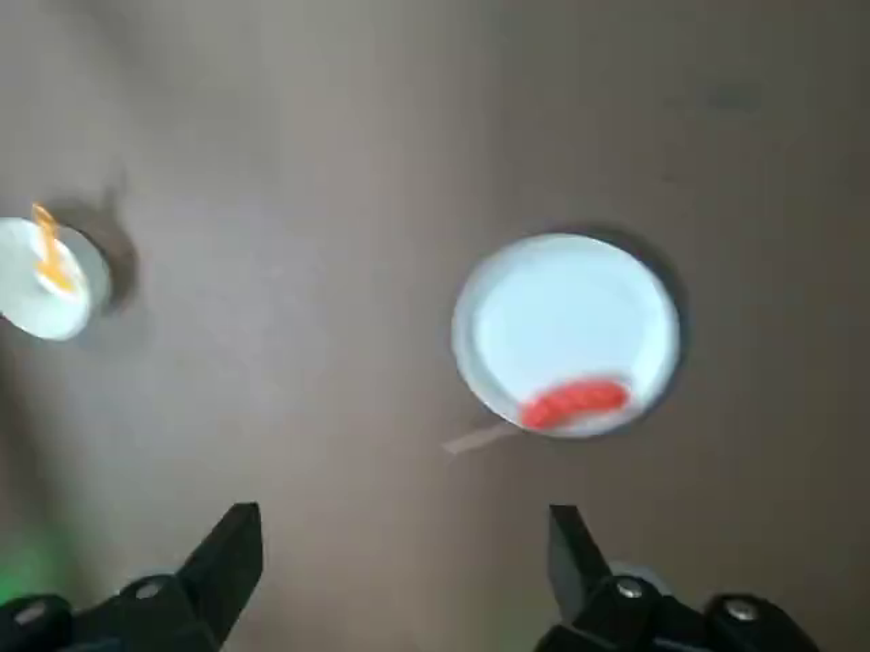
Does the orange handle near 590,397 measure less than 10 mm from side to side? (yes/no)
no
Say the depth of the orange handle near 590,397. Tell me briefly.
Roughly 463 mm from the viewpoint.
Depth of the white plate near 563,309 from the viewer? Tell me briefly.
462 mm.
Could you tell me how far apart the orange handle near 590,397 and the white plate near 563,309 really are? Answer in a sentence.
It's about 82 mm.
Can you estimate how long the orange handle near 590,397 is? Answer in a sentence.
I make the orange handle near 590,397 about 96 mm.
